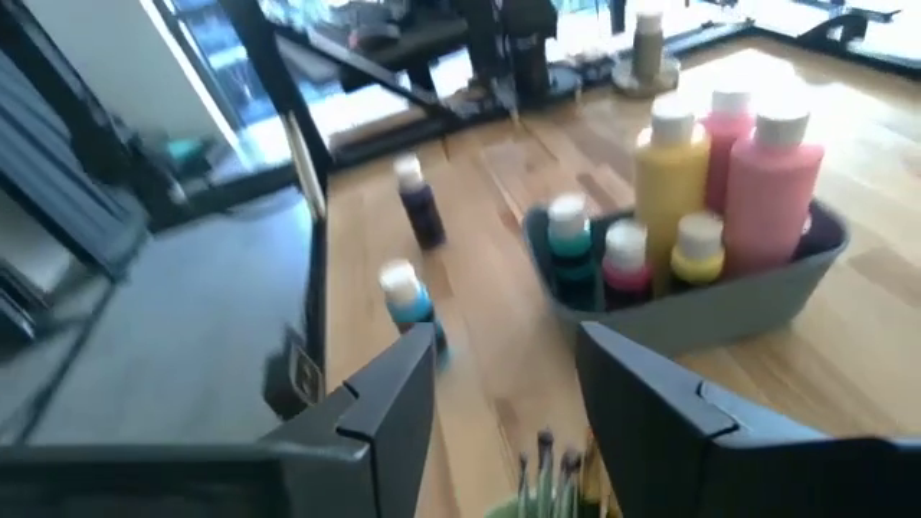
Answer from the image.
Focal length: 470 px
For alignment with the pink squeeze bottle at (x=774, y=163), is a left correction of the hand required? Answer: no
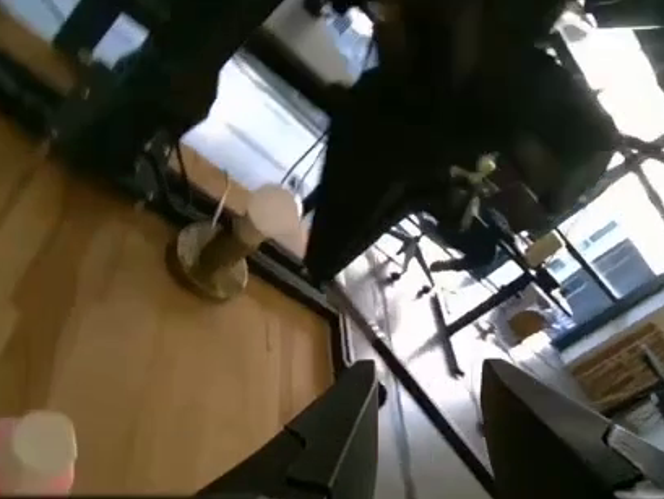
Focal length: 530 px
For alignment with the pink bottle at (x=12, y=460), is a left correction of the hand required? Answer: yes
